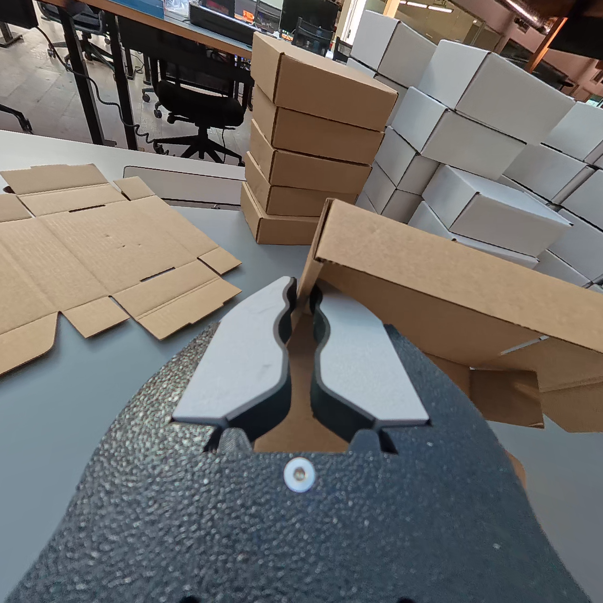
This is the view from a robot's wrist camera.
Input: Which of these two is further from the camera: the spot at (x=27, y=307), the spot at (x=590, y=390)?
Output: The spot at (x=27, y=307)
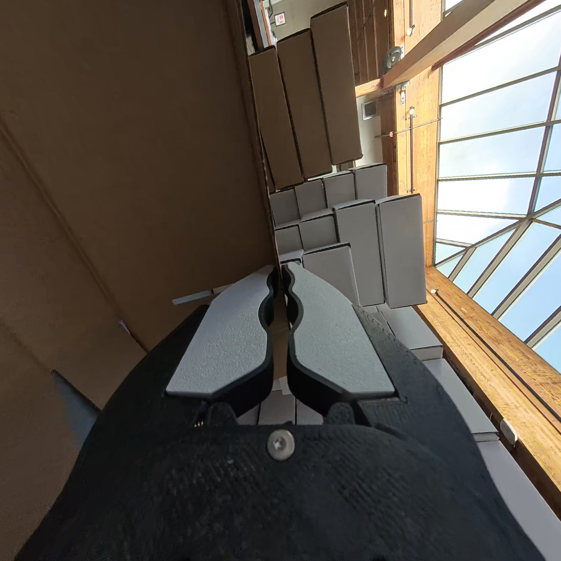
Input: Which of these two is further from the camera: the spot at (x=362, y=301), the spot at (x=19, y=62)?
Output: The spot at (x=362, y=301)
